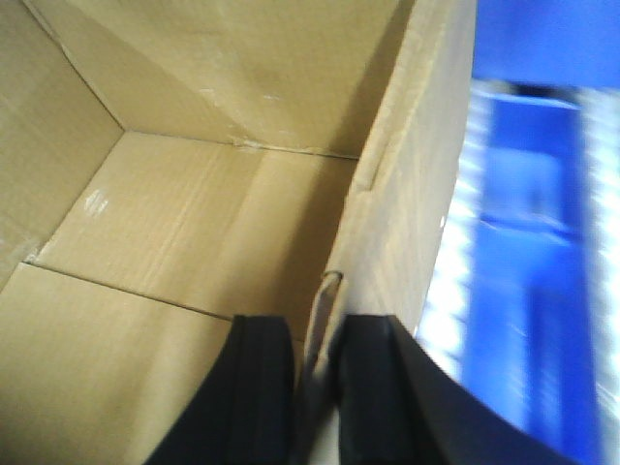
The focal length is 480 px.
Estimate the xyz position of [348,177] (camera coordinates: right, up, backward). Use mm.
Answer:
(31, 29, -370)

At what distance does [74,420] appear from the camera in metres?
0.301

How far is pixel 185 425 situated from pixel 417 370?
4.2 cm

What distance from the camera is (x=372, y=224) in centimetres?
12.3

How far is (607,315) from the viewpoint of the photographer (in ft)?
1.211

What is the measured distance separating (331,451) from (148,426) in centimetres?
21.2

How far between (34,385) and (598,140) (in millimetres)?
522

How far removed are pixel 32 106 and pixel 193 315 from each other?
197 mm

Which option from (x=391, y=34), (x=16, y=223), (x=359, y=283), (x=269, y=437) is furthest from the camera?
(x=16, y=223)

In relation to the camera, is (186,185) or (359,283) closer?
(359,283)

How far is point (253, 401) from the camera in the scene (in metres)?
0.082

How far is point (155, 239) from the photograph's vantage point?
370 mm

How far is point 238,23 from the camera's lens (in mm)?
292

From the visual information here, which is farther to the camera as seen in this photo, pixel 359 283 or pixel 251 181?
pixel 251 181

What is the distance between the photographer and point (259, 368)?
9.1 centimetres

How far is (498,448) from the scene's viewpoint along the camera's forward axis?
6.6 centimetres

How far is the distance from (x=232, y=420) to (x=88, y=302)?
0.310 m

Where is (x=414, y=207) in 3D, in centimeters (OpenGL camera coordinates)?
(4.1, 0.3, -18.7)

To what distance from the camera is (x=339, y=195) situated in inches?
14.28

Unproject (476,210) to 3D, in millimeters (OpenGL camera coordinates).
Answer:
(147, 4, -421)

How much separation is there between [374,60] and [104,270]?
0.813 ft

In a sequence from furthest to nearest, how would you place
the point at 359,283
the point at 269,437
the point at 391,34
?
the point at 391,34
the point at 359,283
the point at 269,437

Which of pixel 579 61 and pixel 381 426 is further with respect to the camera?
pixel 579 61
